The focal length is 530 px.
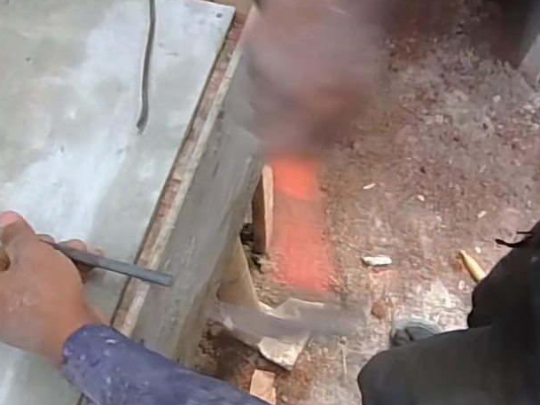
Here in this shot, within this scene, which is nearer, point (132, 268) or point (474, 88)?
point (132, 268)

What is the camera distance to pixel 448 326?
1.255m

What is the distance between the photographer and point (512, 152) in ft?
4.747

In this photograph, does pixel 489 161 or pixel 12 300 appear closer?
pixel 12 300

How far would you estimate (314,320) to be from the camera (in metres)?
1.274

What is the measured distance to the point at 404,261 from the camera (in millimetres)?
1326

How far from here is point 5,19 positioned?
552 millimetres

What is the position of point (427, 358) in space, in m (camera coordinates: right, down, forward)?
(0.191, 0.190, 0.638)

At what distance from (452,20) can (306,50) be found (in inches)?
54.59

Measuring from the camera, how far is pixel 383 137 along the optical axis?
148.0 cm

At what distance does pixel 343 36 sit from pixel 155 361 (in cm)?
24.1

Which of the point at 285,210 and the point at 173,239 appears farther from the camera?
the point at 285,210

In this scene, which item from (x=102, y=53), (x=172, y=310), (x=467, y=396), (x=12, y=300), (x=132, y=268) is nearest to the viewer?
(x=12, y=300)

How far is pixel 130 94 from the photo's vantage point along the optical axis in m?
0.507

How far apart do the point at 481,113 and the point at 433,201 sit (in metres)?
0.306

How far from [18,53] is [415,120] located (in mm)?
1171

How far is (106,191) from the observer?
46.8cm

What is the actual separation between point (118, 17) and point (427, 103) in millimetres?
1135

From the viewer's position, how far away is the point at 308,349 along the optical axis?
126.0 cm

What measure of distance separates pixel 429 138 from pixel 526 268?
94.4cm

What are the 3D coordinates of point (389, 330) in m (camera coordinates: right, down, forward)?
(0.288, 0.309, 1.267)

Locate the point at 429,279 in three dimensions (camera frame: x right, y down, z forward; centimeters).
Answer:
(39.4, 19.3, 131.1)

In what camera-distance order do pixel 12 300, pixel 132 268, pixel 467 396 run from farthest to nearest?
pixel 467 396
pixel 132 268
pixel 12 300
